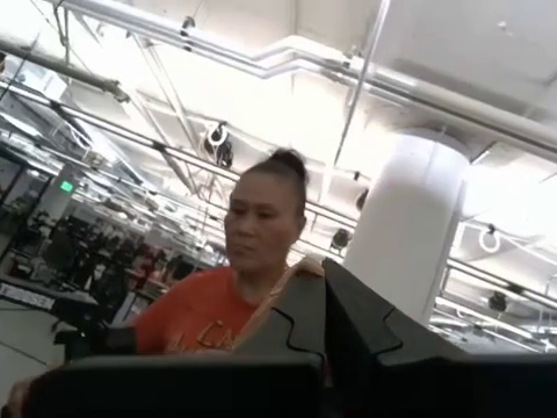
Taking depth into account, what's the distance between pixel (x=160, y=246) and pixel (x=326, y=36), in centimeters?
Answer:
About 350.7 centimeters.
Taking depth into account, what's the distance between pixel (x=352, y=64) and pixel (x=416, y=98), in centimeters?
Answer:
About 43.4 centimeters.
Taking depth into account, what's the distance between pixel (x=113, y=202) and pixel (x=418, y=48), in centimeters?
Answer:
About 427.1 centimeters.
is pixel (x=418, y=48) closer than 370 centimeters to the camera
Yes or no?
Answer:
Yes.
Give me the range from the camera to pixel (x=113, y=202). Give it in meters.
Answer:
Its depth is about 5.075 meters.
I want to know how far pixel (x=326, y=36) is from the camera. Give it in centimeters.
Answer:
250.8 centimeters from the camera.
